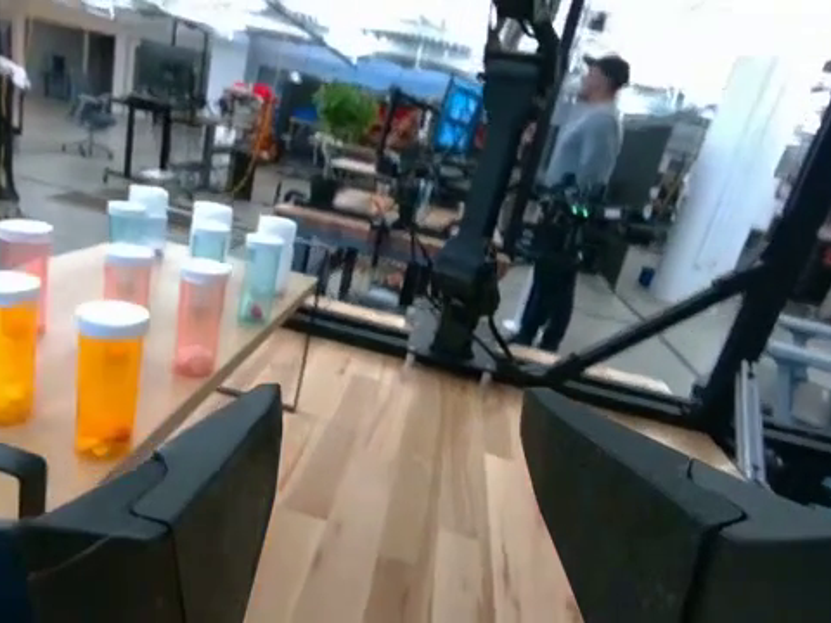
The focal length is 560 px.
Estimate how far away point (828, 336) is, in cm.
186.4
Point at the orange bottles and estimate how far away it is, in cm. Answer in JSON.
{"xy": [6, 346], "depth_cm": 22.5}
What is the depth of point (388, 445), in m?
0.567
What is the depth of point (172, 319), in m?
0.383
